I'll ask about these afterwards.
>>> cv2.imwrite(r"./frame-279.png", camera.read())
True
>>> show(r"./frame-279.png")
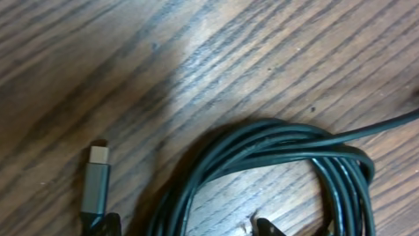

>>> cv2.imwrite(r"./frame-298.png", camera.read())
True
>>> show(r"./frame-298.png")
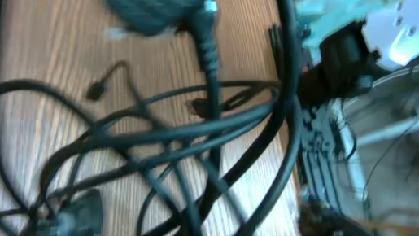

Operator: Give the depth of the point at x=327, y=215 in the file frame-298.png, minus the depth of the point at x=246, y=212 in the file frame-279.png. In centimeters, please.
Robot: -7.1 cm
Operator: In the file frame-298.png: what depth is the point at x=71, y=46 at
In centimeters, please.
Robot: 35.0 cm
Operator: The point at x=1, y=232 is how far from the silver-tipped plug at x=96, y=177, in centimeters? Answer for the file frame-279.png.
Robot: 5.1 cm
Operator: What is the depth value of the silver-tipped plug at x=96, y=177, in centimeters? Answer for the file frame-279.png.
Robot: 12.2 cm
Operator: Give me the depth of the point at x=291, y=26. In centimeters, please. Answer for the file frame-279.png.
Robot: 13.4 cm
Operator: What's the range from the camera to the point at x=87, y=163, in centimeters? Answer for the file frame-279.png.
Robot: 12.3 cm
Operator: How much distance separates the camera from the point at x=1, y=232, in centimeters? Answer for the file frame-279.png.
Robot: 12.1 cm
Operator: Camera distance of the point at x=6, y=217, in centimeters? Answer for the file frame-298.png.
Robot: 26.4 cm
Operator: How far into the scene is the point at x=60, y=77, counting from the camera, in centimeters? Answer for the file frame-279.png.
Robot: 11.4 cm
